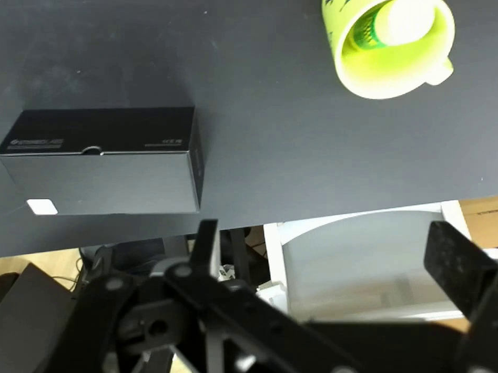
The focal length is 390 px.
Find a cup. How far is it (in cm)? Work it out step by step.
Pixel: (377, 78)
Edge pixels: (331, 49), (450, 49)
Apparent size = 450 - 331 = 119 px
True size: about 9.2 cm
Distance from the camera = focal length * true size / apparent size = 390 * 9.2 / 119 = 30.2 cm
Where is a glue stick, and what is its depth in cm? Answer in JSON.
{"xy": [403, 23], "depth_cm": 26.2}
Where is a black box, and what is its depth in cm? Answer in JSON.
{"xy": [98, 180], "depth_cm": 42.7}
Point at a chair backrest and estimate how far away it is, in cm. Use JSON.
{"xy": [361, 257], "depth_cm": 102.1}
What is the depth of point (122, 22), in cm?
37.5
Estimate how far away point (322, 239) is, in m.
1.088
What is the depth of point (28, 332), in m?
2.143
